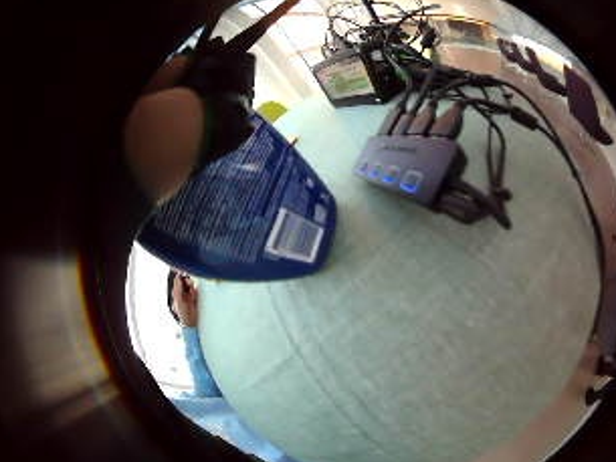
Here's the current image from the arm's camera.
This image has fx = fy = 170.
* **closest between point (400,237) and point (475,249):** point (475,249)
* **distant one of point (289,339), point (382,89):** point (382,89)
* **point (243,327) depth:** 17.3 centimetres
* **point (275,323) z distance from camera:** 14.7 centimetres
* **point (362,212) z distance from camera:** 14.3 centimetres
